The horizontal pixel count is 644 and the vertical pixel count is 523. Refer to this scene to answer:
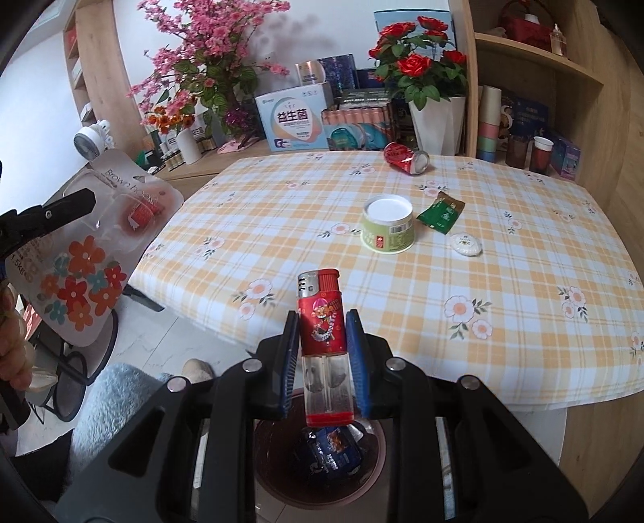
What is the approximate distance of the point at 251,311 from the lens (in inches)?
12.56

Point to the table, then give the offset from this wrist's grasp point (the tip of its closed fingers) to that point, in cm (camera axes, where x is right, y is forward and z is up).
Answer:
(503, 290), offset (23.8, 13.2, -0.6)

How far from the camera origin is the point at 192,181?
3.471 feet

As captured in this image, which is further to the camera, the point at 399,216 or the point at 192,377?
the point at 192,377

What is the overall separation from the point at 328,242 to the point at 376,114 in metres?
0.44

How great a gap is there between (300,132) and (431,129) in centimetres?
45.6

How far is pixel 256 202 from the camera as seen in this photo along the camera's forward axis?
1.773 feet

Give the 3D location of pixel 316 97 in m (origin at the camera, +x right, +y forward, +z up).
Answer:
(-0.021, 0.683, 0.518)

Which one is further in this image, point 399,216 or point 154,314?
point 154,314

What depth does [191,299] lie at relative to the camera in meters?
0.36

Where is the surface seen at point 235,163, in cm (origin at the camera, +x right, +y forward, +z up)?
(-32.0, 82.4, 34.6)

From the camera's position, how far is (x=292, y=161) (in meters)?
0.70

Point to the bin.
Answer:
(322, 475)

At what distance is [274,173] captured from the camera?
644mm

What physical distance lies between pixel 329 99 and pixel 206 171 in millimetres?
622

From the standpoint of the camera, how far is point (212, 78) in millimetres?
788

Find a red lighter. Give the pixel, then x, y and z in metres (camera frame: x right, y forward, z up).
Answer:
(322, 322), at (0.000, 0.123, -0.033)

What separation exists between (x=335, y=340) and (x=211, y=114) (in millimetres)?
1318

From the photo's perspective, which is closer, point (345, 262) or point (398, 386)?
point (398, 386)

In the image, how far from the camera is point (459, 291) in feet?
0.91
